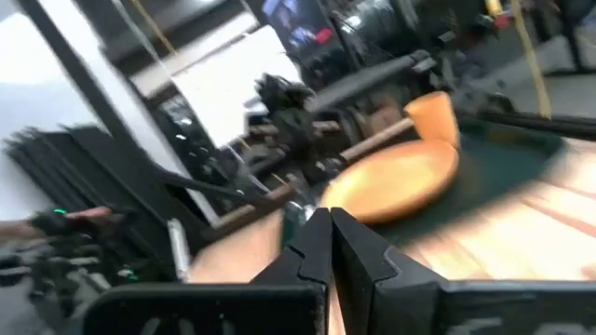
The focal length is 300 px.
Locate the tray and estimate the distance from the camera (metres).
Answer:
[503, 154], 0.473 metres

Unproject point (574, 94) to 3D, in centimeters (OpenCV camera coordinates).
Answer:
(214.2, -58.7, 234.9)

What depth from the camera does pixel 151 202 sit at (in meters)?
2.920

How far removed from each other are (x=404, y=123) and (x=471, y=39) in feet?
9.038

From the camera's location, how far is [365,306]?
6.6 centimetres

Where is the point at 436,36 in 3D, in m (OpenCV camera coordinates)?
(1.319, -1.301, 2.942)

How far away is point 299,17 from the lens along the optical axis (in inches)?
86.98

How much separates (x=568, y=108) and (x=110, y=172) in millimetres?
3769

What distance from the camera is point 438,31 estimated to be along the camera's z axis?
2.927m

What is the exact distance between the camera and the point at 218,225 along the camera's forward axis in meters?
0.842

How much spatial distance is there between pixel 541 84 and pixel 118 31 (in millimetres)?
4316

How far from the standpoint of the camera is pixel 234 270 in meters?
0.585

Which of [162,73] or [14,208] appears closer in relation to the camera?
[14,208]

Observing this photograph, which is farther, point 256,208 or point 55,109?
point 55,109

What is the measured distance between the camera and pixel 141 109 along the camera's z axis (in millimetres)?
3393

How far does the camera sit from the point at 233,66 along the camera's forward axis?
2960mm

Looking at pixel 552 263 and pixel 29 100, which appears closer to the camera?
pixel 552 263

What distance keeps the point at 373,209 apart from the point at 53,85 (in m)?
3.341
